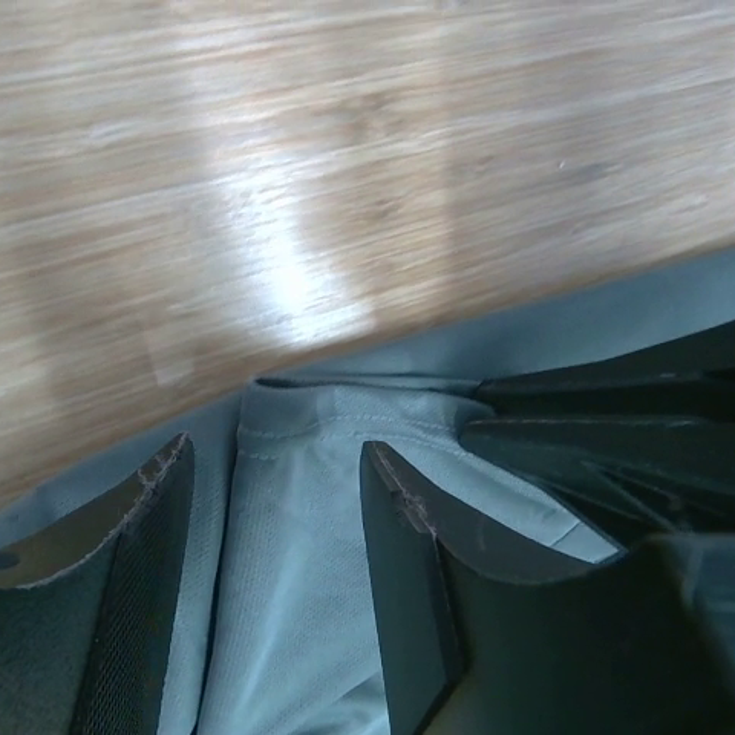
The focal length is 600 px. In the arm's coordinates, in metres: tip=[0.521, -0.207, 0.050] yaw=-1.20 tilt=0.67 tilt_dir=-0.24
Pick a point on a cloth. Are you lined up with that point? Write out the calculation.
Cloth: pixel (273, 613)
Where the gripper would land if it went straight down: (253, 417)
Error right in the picture: about 0.002 m
Error up in the picture: about -0.061 m
Picture right, in the arm's axes = (cos(yaw), sin(yaw)) = (cos(-1.20), sin(-1.20)) = (0.362, -0.932)
Picture up, in the arm's axes = (-sin(yaw), cos(yaw)) = (0.932, 0.362)
Move = error right * picture right + error up * picture up = 0.002 * (0.362, -0.932) + (-0.061) * (0.932, 0.362) = (-0.056, -0.024) m
New position = tip + move = (0.521, -0.207) + (-0.056, -0.024) = (0.465, -0.231) m
Distance to move = sqrt((-0.056)^2 + (-0.024)^2) = 0.061 m
Lined up (within 0.02 m)? 0.061 >= 0.02, so no
